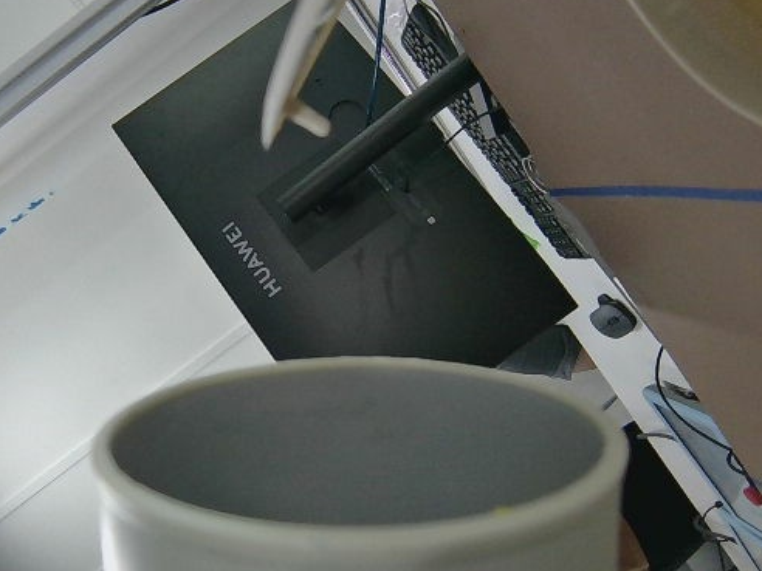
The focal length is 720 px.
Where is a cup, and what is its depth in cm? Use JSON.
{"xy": [369, 512], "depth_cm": 15.4}
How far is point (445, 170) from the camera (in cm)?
84.3
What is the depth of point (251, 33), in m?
0.927
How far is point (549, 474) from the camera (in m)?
0.134
